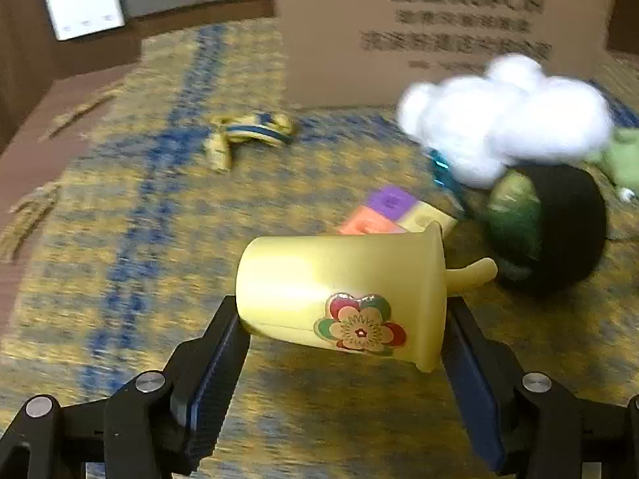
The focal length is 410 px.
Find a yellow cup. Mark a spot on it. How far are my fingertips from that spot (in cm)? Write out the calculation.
Where the fingertips would meet: at (341, 307), depth ≈ 13.1 cm
Yellow cup: at (371, 294), depth ≈ 9.4 cm
Ahead = object depth − fingertip depth = 9.4 − 13.1 = -3.7 cm
Right of the fingertips ≈ 0.7 cm
Down from the fingertips ≈ -1.3 cm
Straight-line distance = √(ahead² + right² + down²) = √((-3.7)² + 0.7² + (-1.3)²) = 4.0 cm
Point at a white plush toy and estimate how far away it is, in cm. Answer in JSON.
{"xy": [505, 117], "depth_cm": 16.1}
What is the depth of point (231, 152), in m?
0.249
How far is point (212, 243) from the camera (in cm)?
20.2
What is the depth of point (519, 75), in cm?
19.7
